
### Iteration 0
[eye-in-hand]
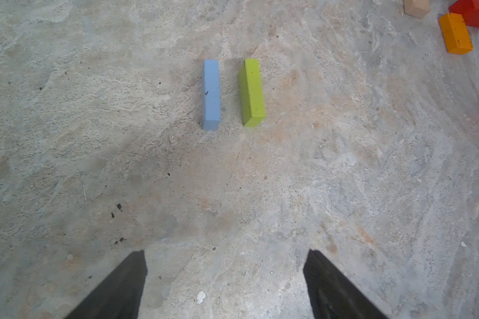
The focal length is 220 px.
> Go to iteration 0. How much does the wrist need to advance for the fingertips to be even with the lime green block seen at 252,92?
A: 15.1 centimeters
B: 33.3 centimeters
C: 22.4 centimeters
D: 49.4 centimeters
A

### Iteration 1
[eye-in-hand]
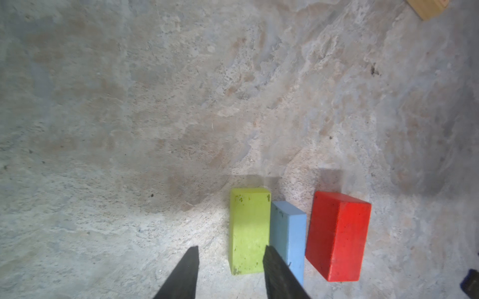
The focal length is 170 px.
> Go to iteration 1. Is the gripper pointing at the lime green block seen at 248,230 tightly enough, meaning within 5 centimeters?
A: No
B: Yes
B

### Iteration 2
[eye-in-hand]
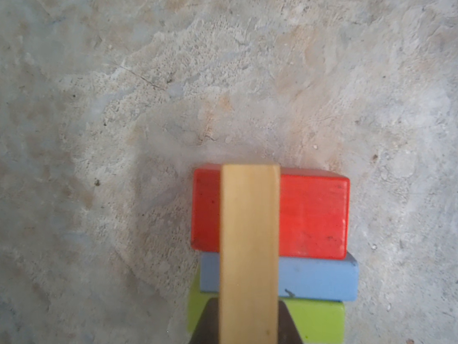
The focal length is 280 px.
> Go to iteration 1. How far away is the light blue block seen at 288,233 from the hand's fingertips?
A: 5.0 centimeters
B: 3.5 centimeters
A

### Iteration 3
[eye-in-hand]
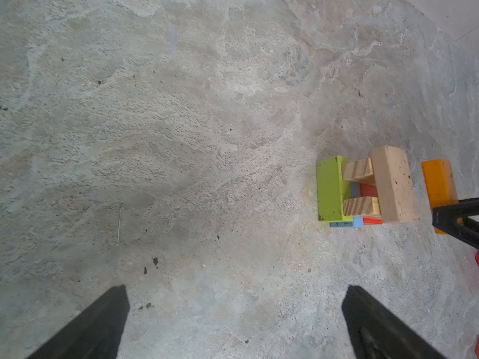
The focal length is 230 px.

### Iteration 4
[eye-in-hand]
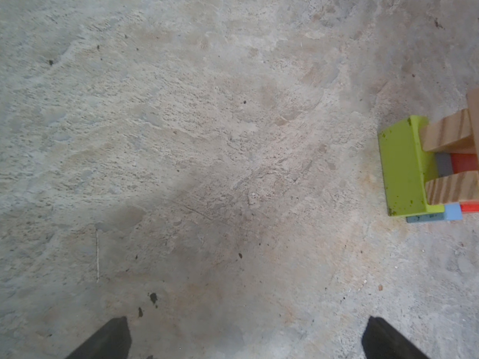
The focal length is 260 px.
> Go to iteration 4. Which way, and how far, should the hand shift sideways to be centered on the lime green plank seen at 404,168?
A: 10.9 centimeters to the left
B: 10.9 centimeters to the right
B
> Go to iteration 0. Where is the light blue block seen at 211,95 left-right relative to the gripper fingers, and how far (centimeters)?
1.1 centimeters to the left
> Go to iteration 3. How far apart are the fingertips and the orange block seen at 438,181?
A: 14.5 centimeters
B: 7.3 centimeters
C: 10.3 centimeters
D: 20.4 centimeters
D
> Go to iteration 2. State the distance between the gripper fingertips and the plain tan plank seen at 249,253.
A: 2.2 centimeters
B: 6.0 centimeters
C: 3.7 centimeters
C
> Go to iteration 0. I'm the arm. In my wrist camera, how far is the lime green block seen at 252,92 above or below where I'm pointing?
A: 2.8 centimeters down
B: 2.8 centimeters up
B
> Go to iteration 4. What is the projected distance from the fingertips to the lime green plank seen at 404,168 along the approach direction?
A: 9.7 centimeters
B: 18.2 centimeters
A
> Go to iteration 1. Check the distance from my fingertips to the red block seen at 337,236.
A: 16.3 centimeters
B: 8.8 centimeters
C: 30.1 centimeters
B
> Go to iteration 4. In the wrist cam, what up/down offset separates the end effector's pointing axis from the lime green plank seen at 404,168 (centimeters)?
1.7 centimeters up
